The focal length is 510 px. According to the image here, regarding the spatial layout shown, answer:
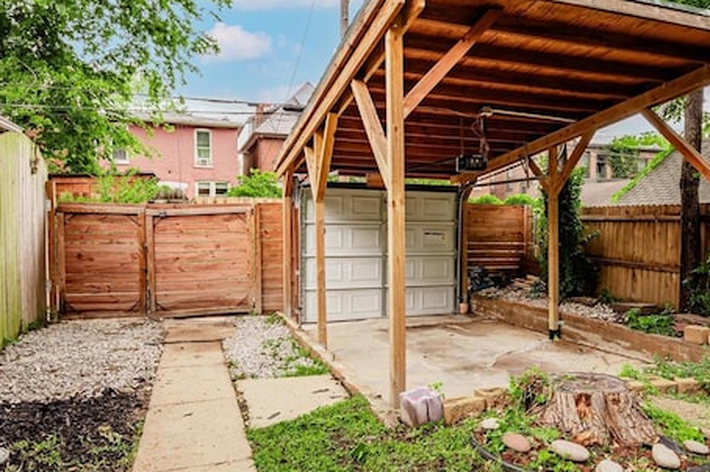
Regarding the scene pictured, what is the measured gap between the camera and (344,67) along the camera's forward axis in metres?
4.12

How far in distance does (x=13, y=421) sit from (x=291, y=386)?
189cm

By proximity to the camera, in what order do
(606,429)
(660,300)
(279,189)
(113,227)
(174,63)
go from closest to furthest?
1. (606,429)
2. (660,300)
3. (113,227)
4. (174,63)
5. (279,189)

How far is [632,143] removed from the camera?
42.6 feet

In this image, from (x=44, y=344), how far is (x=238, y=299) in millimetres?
2728

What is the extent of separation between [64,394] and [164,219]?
403 centimetres

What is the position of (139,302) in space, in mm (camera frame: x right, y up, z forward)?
(-3196, -999, 8014)

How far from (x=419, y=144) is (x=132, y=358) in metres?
4.47

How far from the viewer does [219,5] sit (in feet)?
37.6

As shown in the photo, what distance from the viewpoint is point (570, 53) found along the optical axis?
3.88 meters

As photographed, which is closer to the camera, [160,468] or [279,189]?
[160,468]

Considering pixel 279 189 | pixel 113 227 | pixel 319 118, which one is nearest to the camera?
pixel 319 118

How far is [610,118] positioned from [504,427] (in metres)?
3.76

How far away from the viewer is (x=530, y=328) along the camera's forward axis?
6830 millimetres

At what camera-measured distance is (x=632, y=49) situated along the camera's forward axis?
3666 mm

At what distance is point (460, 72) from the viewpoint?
4341 millimetres

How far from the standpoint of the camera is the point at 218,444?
3.24 meters

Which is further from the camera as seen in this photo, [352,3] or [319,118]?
[352,3]

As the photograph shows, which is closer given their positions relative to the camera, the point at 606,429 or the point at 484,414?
the point at 606,429

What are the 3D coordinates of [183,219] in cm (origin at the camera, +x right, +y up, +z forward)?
(-258, 25, 804)

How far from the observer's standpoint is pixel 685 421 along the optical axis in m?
2.85

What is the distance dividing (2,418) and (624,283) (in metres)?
7.19

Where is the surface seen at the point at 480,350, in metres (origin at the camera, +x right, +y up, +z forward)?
(1.45, -1.31, 5.66)
